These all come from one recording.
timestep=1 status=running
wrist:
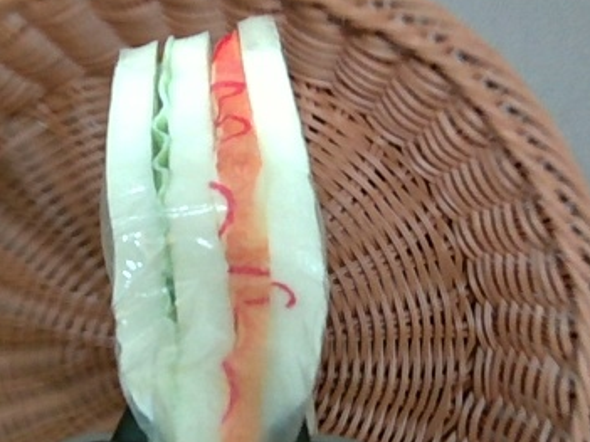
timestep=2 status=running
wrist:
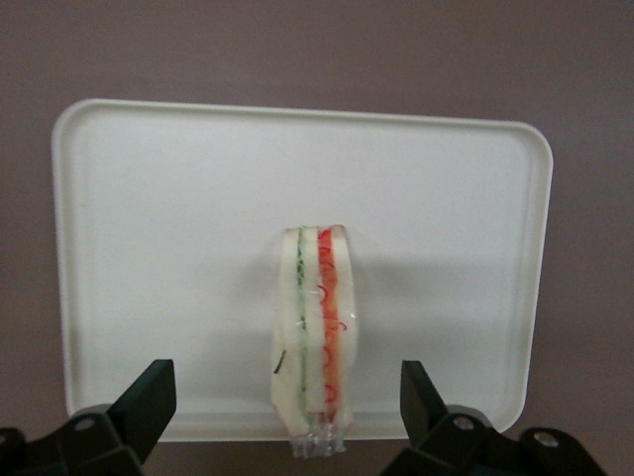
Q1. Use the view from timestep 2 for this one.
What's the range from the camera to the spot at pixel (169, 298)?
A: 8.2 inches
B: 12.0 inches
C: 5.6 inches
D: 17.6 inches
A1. B

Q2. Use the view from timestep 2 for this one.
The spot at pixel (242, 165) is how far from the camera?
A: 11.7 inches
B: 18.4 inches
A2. A

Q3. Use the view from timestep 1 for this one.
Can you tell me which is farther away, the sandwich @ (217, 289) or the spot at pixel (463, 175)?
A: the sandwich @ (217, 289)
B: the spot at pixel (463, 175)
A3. B

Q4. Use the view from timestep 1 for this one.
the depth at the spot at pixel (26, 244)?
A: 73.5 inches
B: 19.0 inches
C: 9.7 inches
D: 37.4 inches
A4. C

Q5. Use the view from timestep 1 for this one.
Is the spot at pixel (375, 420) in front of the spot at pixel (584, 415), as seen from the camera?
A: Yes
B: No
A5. B

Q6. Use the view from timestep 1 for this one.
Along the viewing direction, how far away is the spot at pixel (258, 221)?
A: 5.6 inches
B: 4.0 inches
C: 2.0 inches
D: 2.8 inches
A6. A

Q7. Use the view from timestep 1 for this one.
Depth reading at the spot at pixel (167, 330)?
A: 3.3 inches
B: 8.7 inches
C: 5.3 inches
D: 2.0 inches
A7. C

